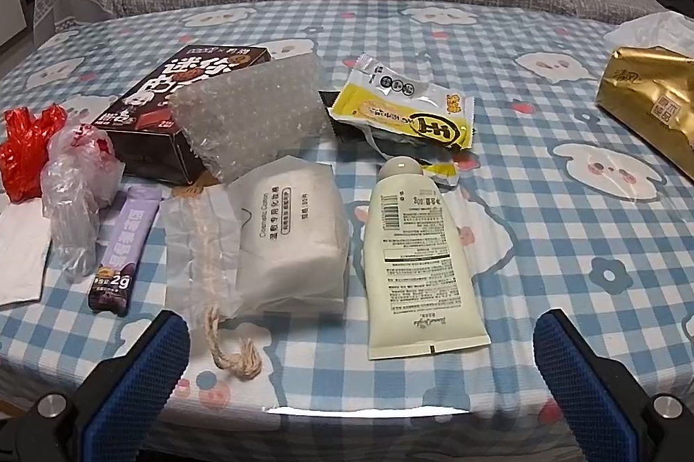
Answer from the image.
The cream tube less wide than 10 cm? True or false?

true

how far away is the cream tube from the camera in this shot
I need it in cm. Reply in plain English.

It's 23.2 cm away.

